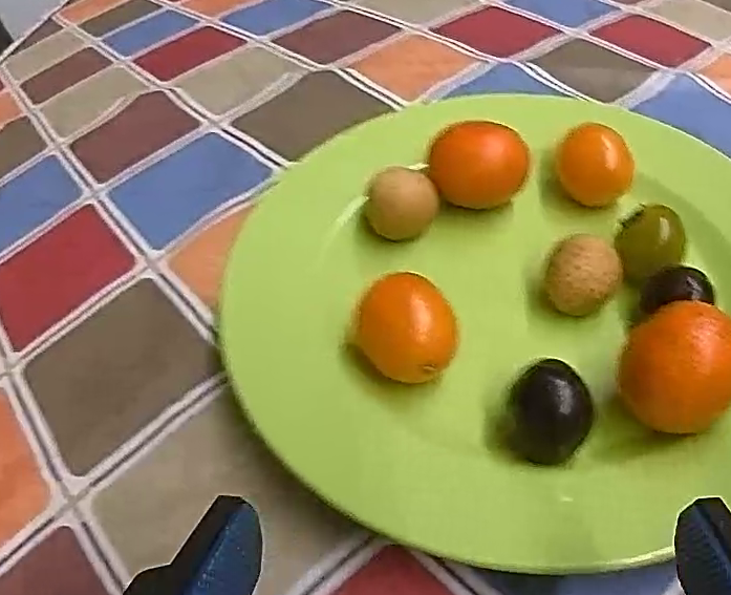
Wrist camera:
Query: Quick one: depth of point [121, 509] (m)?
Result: I'd estimate 0.189 m.
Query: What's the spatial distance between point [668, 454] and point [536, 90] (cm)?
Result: Best guess: 23.2 cm.
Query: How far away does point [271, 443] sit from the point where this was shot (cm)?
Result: Maybe 17.7 cm.
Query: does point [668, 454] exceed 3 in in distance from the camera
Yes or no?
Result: yes
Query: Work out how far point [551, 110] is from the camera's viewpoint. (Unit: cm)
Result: I'd estimate 28.4 cm.
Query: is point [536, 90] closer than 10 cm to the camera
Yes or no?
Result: no
